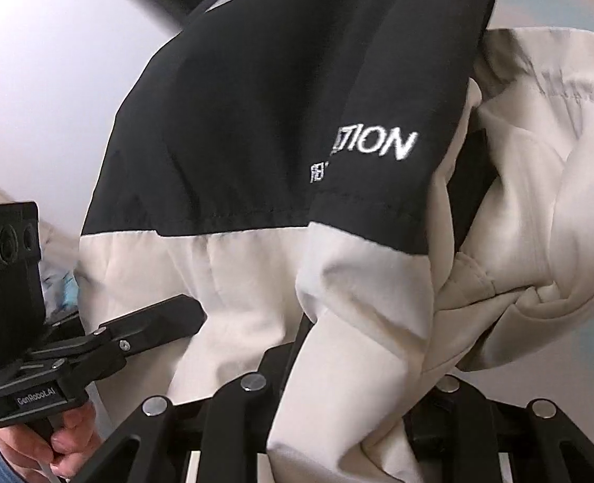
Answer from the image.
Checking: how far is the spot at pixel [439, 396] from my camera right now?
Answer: 0.078m
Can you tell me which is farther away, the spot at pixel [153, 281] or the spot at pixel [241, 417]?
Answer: the spot at pixel [153, 281]
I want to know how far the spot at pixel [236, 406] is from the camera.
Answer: 0.075m
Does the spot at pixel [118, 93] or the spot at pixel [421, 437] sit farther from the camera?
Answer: the spot at pixel [118, 93]
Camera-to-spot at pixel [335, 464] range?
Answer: 0.064m
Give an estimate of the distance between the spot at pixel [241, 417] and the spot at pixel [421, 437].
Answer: 0.045m
